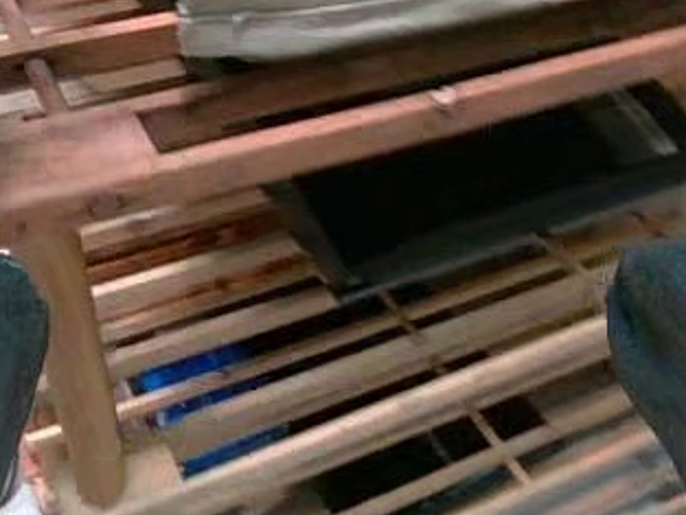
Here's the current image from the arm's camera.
1. Of the spot at pixel <612, 150> and the spot at pixel <559, 42>, is the latter farther from the camera?
no
2. Is the spot at pixel <378, 73> or the spot at pixel <310, 402> the nearer one?
spot at pixel <378, 73>
3. How far are the spot at pixel <559, 42> and the spot at pixel <378, 73> from each other in centimeters? Just the number.
6.9
4. Along the viewing direction, how far away is the spot at pixel <472, 314> in centimeters? Just the number.
46.9
5. How much farther than the spot at pixel <136, 167> is the spot at pixel <551, 360> from the camera in centimeters? Just the number.
22.8
6. how far away is the spot at pixel <310, 402> from the spot at pixel <551, 360>
(Unit: centimeters) Just the number.
12.9
